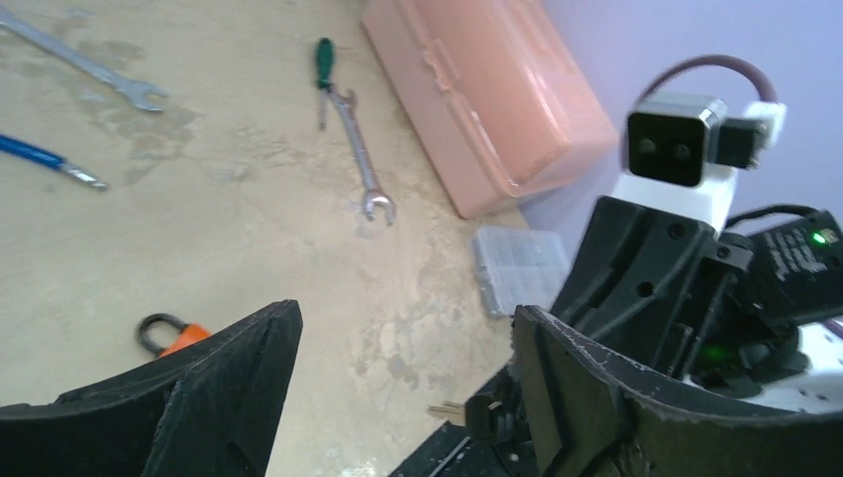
Input: To move the view from the orange padlock at pixel column 183, row 327 over to the shiny wrench at pixel column 376, row 198, should the frame pan left or right?
Output: right
Input: If a robot wrongly reported which side of the shiny wrench at pixel column 376, row 198 the orange padlock at pixel column 183, row 327 is on, what did it report, left or right?
Output: right
Input: Using a depth slice that isolates whichever of the shiny wrench at pixel column 376, row 198 and the orange padlock at pixel column 183, row 327 is nearer, would the slice contain the orange padlock at pixel column 183, row 327?
Output: yes
